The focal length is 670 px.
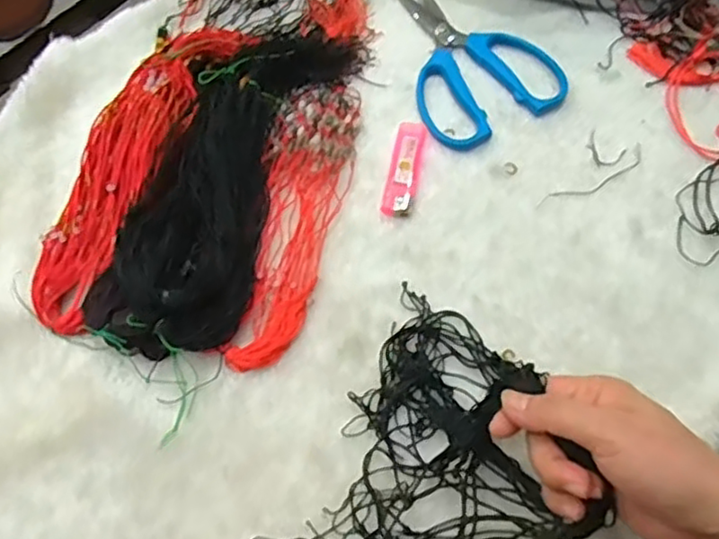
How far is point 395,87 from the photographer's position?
549 millimetres

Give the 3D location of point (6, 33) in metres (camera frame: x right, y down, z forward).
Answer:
(-0.840, -0.561, 1.577)

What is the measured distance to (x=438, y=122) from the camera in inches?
21.05

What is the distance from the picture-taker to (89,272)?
0.479 metres

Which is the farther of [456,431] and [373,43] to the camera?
[373,43]

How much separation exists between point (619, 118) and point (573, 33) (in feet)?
0.294

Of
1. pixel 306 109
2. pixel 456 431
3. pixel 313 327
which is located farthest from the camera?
pixel 306 109

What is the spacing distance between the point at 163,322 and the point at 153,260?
0.043 meters

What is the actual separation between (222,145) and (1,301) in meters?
0.193

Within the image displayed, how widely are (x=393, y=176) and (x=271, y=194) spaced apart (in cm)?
9.3

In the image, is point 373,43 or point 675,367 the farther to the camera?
point 373,43

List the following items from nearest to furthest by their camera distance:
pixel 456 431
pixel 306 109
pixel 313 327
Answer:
pixel 456 431 < pixel 313 327 < pixel 306 109

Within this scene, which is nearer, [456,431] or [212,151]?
[456,431]

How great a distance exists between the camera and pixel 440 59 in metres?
0.551

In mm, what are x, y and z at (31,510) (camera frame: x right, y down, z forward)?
(-211, 156, 428)

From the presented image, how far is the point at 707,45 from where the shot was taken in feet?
1.801

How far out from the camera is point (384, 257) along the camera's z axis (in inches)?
19.23

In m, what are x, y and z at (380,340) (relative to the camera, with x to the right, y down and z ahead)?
(0.014, 0.049, 0.467)

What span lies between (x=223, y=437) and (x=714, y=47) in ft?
1.589

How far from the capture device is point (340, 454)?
1.447 ft

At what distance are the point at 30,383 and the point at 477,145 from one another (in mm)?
368

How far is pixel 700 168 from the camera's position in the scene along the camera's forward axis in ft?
1.680

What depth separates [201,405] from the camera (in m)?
0.450
